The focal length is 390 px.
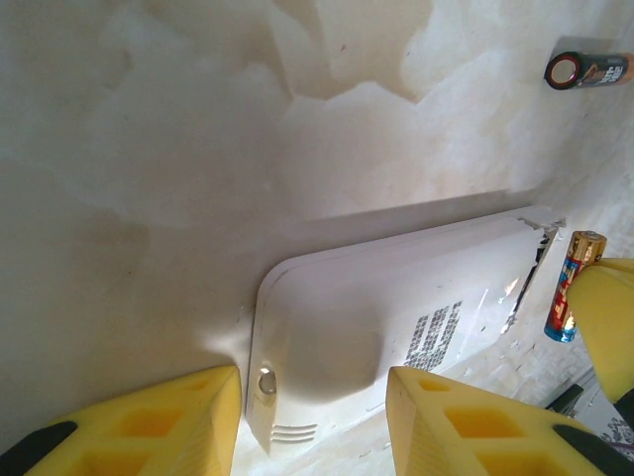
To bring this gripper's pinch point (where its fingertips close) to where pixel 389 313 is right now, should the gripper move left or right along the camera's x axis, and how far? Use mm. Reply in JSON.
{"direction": "right", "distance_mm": 17}

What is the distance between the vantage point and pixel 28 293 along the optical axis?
5.7cm

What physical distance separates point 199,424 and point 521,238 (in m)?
0.10

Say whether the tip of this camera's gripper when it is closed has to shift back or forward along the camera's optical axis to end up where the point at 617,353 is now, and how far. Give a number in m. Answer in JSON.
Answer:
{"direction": "forward", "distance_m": 0.022}

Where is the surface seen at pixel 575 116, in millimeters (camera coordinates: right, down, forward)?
(96, -45, 140)

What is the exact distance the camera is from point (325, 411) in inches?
3.47

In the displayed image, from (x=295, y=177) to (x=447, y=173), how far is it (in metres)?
0.05

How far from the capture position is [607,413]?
0.58 metres

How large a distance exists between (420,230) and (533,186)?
6.4cm

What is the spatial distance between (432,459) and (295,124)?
6.2 centimetres

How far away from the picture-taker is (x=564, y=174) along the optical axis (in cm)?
15.7

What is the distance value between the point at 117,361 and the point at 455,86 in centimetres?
9.5

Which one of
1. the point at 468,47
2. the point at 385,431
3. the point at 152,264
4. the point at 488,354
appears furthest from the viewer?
the point at 488,354

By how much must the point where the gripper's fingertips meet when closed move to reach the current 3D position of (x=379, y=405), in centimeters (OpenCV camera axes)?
(1.8, 0.9, 0.9)

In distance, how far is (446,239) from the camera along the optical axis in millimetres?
103

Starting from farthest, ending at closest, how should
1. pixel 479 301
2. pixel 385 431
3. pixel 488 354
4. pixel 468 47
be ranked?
1. pixel 488 354
2. pixel 385 431
3. pixel 479 301
4. pixel 468 47

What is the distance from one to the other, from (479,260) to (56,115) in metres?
0.10

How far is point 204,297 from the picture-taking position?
0.253ft

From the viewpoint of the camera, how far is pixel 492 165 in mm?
120

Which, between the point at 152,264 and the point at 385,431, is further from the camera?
the point at 385,431

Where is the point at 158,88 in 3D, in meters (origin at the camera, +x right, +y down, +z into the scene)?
(-0.022, -0.022, 0.056)

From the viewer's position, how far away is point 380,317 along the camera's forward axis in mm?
85

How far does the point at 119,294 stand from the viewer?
0.217 feet

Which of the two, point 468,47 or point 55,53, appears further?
point 468,47

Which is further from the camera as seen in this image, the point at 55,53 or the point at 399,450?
the point at 399,450

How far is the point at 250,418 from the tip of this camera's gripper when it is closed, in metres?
0.02

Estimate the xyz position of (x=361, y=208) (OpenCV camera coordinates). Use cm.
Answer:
(1.2, -0.8, 9.3)
